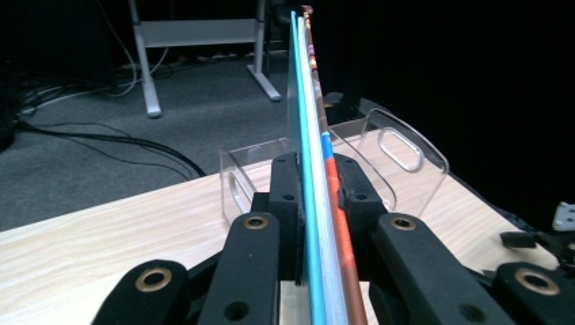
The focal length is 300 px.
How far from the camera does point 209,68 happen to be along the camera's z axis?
2.12 meters

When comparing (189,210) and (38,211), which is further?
(38,211)

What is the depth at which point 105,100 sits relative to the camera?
1.66 meters

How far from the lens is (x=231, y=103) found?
1800 millimetres

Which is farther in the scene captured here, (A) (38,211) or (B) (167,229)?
(A) (38,211)

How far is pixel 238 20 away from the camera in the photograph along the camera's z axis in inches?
72.30

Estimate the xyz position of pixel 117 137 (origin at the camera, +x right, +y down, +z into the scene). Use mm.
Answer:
(-837, -124, 1440)

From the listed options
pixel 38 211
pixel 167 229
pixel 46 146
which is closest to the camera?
pixel 167 229

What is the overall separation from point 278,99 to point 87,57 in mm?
1040

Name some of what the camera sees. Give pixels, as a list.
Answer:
- book (312,136)
- clear box (379,159)

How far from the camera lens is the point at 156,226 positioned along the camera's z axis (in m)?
0.40

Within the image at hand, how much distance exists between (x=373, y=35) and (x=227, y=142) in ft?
2.82

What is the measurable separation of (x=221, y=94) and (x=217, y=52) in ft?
1.82

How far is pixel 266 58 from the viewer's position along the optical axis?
2232mm

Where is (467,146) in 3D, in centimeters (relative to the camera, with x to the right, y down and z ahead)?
(59.8, -5.2, 97.4)

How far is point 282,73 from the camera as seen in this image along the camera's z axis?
2206mm

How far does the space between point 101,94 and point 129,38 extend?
1.189 ft

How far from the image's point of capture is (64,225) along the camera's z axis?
1.266ft
